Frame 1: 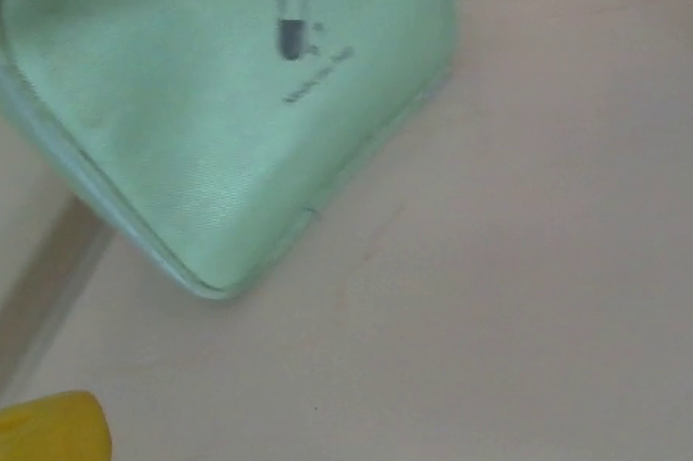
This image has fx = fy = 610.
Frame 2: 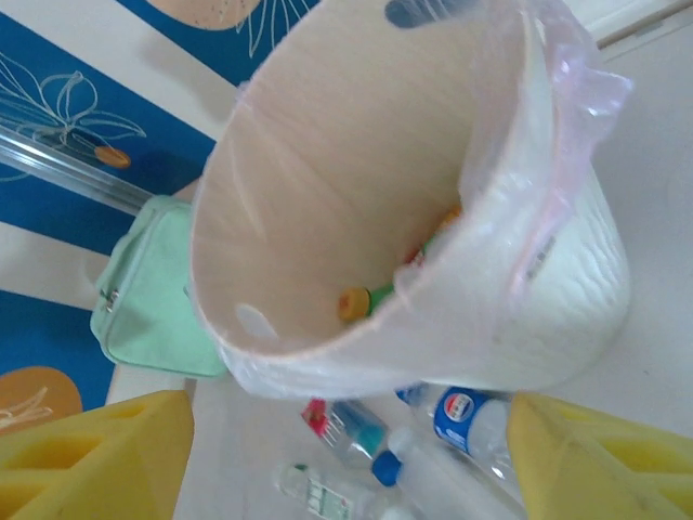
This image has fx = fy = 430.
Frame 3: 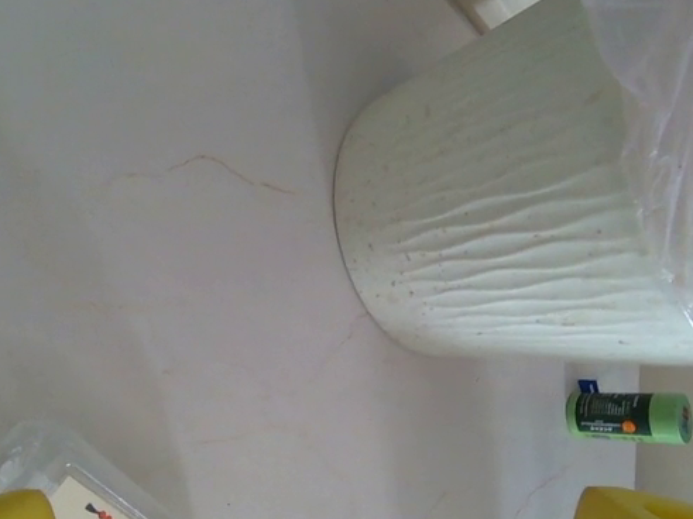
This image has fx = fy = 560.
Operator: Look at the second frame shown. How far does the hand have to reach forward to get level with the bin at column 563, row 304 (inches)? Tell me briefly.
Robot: It's 5.9 in.
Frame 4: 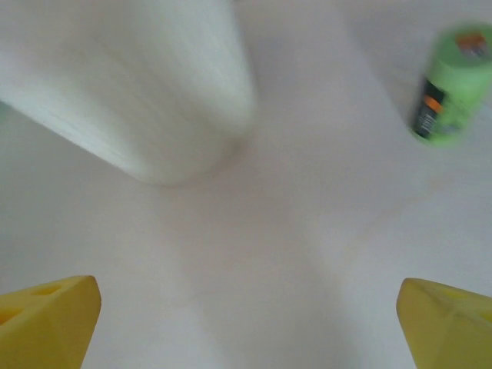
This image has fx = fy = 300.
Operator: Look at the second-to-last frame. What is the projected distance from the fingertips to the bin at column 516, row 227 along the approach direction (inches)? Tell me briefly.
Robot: Approx. 8.3 in.
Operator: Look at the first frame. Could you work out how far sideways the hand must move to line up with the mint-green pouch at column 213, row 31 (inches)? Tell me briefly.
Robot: I'd say 3.4 in to the left.
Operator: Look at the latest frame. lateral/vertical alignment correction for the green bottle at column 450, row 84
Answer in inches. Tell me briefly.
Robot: Slide 6.4 in to the right and 1.4 in up.
